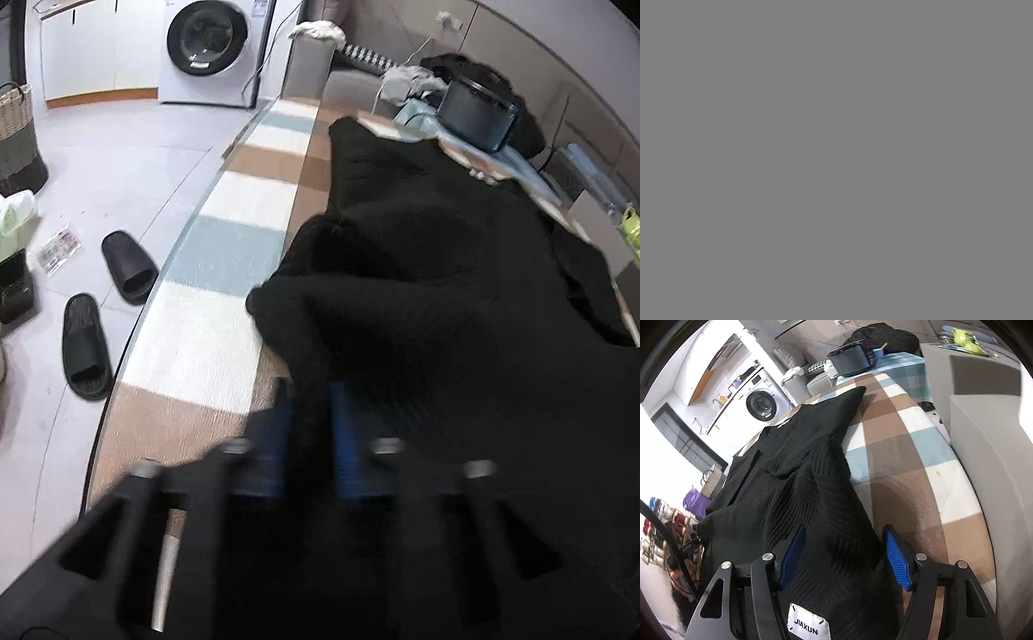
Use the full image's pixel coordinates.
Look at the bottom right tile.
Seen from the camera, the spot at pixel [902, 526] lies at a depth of 13 cm.
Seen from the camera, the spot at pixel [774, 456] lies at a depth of 30 cm.
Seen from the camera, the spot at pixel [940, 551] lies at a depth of 10 cm.
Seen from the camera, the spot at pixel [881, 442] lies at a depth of 20 cm.
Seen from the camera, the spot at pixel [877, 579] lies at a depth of 11 cm.
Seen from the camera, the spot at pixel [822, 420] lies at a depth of 28 cm.
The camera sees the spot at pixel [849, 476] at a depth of 19 cm.
